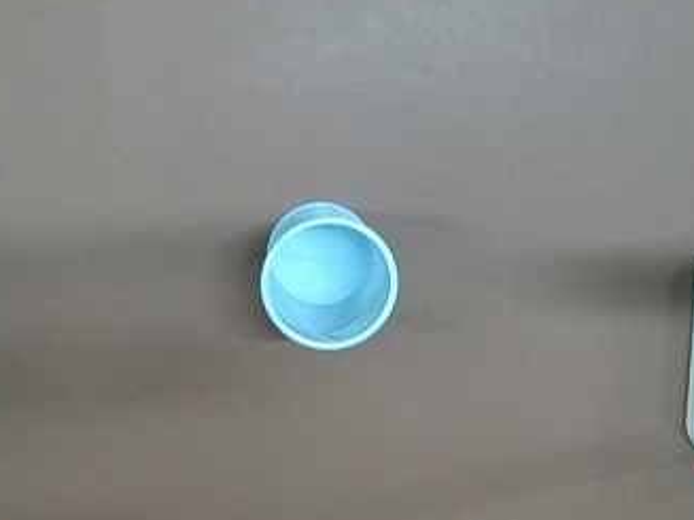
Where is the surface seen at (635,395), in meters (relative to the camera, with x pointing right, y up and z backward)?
(0.230, -0.109, -0.678)

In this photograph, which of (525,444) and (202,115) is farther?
(525,444)

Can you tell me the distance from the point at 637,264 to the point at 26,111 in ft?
1.589

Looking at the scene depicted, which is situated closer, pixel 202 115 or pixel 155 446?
pixel 202 115

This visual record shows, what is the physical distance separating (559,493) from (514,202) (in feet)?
0.800

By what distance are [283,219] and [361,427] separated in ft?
0.589

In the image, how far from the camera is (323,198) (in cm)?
62.9

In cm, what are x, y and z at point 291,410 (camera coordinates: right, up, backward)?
(-4.5, -12.0, -65.5)

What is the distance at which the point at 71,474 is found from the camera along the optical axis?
649 mm

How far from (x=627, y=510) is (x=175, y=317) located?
403 mm

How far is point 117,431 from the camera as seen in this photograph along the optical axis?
64.6 centimetres

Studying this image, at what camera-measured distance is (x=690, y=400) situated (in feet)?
2.221

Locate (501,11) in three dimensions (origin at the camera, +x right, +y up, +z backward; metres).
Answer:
(0.114, 0.185, -0.617)

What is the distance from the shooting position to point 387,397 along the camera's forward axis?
0.661 metres

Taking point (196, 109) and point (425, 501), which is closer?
point (196, 109)

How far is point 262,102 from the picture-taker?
612 millimetres

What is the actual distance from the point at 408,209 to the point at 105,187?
0.761 feet

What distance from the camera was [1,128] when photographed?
598mm

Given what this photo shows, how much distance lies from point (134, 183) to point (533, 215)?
307 millimetres

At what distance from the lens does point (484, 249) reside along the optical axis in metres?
0.647

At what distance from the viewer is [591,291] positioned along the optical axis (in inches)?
25.99
